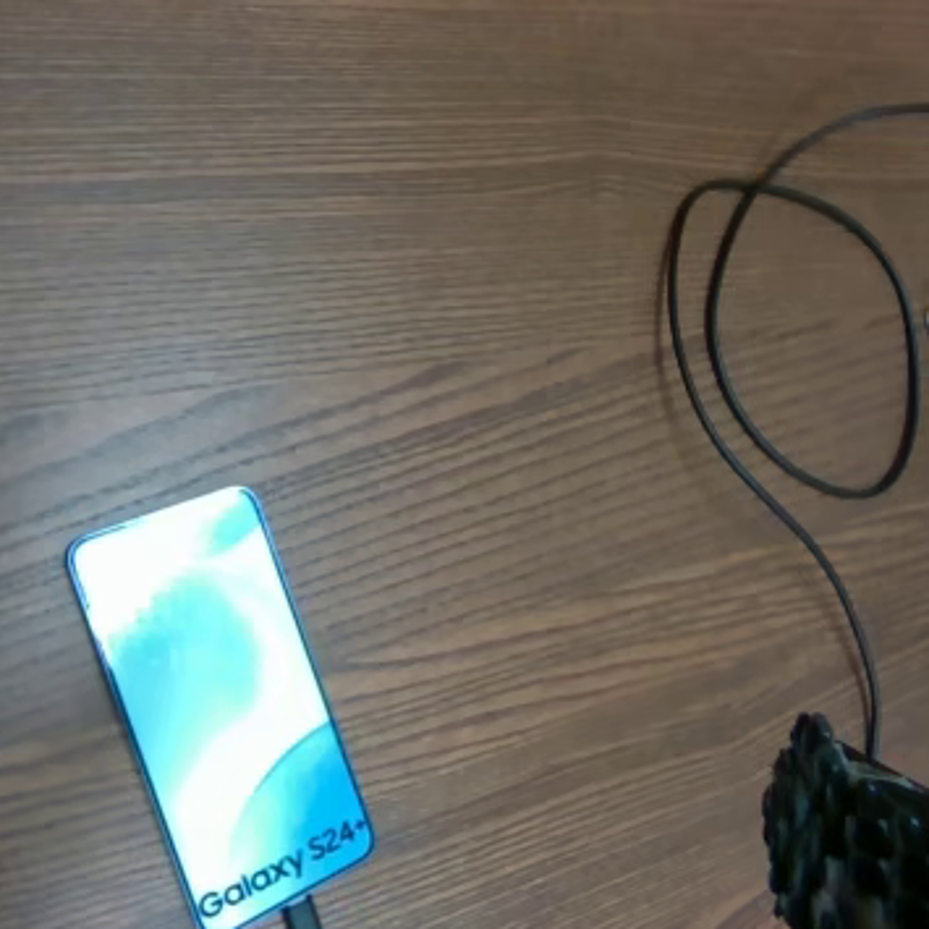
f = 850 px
Determine the axial distance between the fingertips and the phone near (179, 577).
A) 11 centimetres
B) 66 centimetres
C) 20 centimetres
D) 37 centimetres
C
How much lateral travel brings the tool tip in line with the phone?
A) right 8 centimetres
B) left 8 centimetres
B
